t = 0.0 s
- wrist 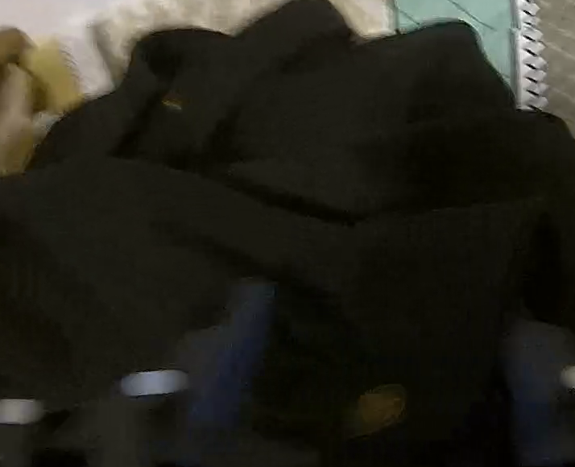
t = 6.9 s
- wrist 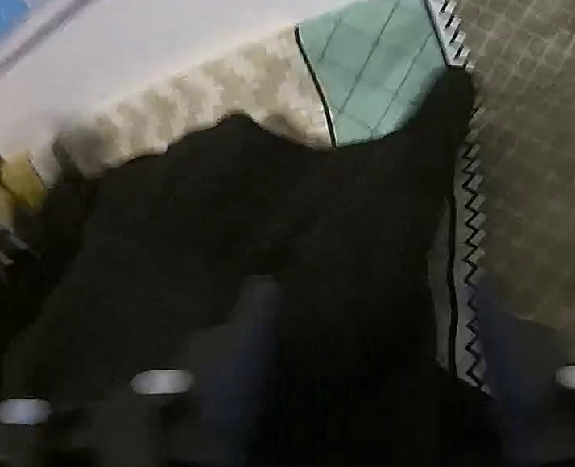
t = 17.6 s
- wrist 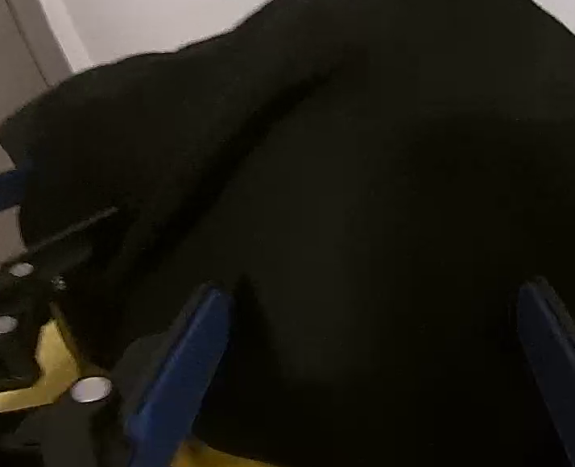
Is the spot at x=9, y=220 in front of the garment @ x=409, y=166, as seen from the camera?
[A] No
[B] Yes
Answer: [A] No
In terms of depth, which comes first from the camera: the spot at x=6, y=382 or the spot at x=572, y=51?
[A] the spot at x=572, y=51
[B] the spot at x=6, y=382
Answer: [B] the spot at x=6, y=382
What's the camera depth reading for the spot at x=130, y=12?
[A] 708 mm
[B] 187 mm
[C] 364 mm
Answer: [A] 708 mm
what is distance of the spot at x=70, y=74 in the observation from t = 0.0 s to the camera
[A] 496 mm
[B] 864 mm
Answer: [A] 496 mm
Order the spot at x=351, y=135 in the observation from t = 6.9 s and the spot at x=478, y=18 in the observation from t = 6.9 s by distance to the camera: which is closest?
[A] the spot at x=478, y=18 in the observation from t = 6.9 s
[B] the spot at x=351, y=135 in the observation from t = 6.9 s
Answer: [A] the spot at x=478, y=18 in the observation from t = 6.9 s
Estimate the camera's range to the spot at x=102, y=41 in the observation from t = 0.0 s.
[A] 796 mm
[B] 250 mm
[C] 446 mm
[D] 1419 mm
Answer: [C] 446 mm
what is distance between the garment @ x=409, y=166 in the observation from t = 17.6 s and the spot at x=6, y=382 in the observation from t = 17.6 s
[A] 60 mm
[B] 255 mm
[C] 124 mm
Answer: [C] 124 mm
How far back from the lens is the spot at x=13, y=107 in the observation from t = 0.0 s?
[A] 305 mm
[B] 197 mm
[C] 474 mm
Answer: [C] 474 mm
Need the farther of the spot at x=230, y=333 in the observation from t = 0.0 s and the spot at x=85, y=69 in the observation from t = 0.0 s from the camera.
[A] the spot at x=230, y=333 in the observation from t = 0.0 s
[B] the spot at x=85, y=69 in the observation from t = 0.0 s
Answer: [B] the spot at x=85, y=69 in the observation from t = 0.0 s
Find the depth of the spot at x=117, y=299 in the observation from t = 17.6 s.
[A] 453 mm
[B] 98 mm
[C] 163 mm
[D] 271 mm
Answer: [C] 163 mm
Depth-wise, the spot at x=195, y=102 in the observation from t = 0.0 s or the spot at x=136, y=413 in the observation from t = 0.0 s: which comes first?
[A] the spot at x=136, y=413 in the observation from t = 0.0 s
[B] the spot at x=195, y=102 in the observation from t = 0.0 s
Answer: [A] the spot at x=136, y=413 in the observation from t = 0.0 s
